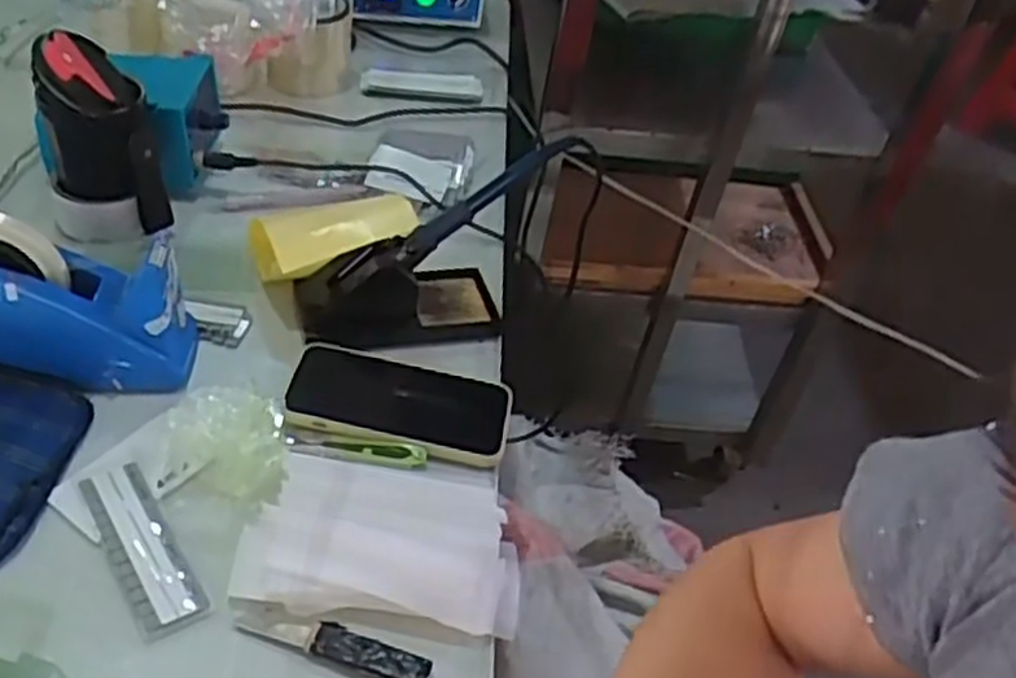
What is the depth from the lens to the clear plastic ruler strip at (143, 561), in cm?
57.7
